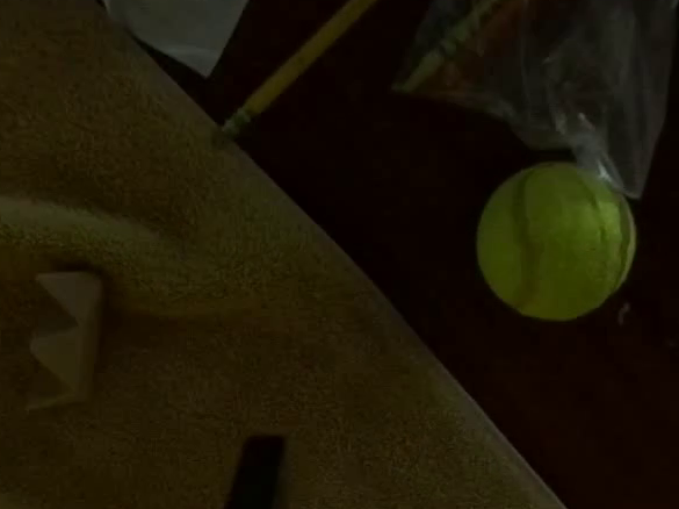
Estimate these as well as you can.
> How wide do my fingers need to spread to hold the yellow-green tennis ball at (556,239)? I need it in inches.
About 2.4 in.
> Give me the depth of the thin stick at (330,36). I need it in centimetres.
33.1 cm.
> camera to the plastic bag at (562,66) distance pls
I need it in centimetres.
Maybe 30.2 cm.
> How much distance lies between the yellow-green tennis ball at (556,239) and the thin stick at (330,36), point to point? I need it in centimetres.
Somewhere around 11.8 cm.
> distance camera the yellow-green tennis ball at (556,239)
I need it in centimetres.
I'd say 32.2 cm.
